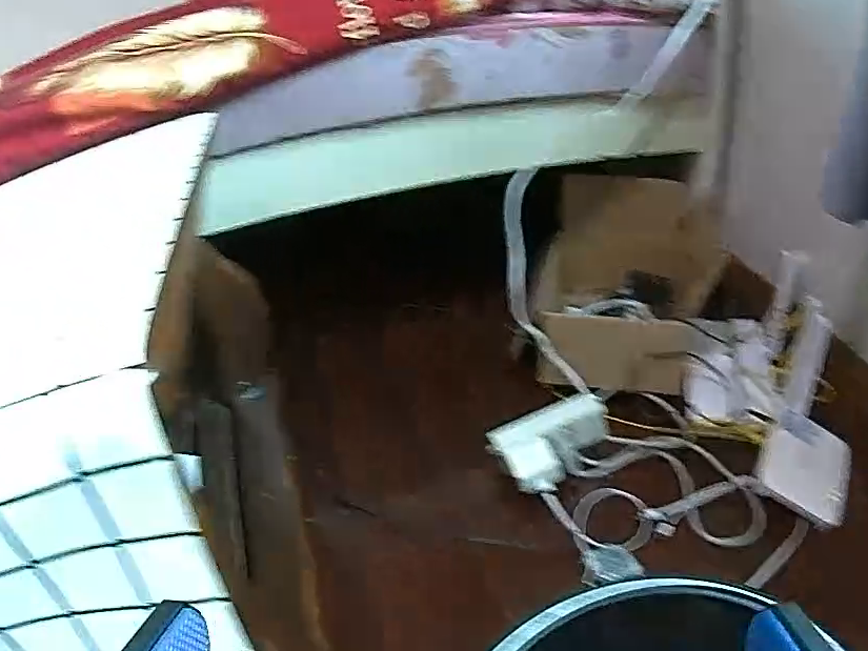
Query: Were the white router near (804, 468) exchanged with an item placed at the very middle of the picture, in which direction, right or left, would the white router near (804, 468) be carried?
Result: left
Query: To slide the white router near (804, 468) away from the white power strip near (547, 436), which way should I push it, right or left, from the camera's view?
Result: right
